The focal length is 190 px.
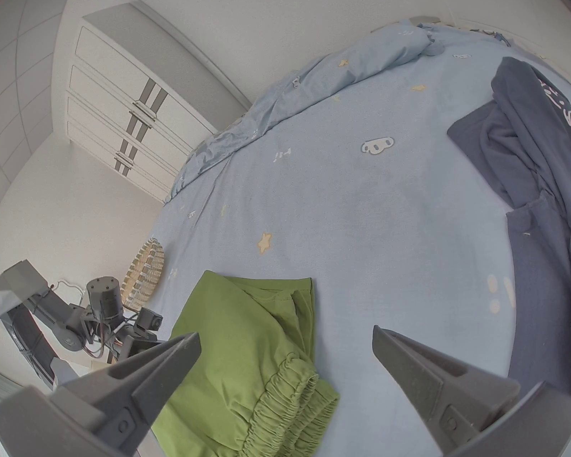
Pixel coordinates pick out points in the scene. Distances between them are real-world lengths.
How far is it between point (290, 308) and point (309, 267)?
0.193 ft

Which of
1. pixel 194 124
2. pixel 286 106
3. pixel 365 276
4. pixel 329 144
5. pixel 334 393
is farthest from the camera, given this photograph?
pixel 194 124

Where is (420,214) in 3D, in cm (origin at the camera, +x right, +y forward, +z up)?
(14.3, 17.1, 1.7)

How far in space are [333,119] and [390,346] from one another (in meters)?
0.449

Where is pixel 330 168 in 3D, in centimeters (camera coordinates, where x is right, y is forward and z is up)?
(7.5, 29.9, 10.0)

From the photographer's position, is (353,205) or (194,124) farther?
(194,124)

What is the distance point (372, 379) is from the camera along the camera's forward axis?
0.118m

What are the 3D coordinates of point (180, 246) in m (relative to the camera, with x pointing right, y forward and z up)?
(-0.333, 0.536, -0.053)

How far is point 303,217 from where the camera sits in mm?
275

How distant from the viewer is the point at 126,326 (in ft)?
0.729

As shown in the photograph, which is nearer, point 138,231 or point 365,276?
point 365,276

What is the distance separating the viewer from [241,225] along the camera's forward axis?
37.0cm

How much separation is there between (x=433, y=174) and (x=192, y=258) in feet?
1.647

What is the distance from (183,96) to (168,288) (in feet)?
4.296

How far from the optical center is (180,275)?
43.1 centimetres

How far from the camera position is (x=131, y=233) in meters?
2.083

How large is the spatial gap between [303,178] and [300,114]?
0.322 metres

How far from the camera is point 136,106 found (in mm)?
1061

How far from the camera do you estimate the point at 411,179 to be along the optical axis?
199mm

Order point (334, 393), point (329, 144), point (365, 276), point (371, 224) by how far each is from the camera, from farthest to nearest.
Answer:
point (329, 144)
point (371, 224)
point (365, 276)
point (334, 393)

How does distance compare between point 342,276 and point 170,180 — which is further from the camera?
point 170,180

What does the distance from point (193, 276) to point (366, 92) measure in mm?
594

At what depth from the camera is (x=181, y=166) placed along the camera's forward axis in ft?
5.354
